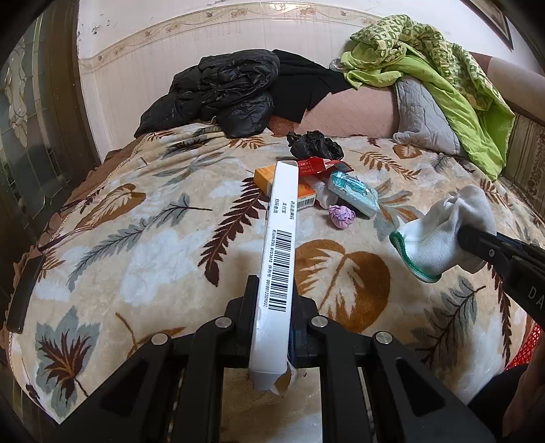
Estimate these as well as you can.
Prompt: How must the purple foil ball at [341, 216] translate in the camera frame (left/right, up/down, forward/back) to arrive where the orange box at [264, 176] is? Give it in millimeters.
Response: 94 left / 64 up / 72 forward

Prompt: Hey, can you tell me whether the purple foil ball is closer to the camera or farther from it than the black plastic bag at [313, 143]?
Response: closer

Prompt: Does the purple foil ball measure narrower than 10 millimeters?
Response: no

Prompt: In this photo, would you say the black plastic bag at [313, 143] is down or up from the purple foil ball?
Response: up

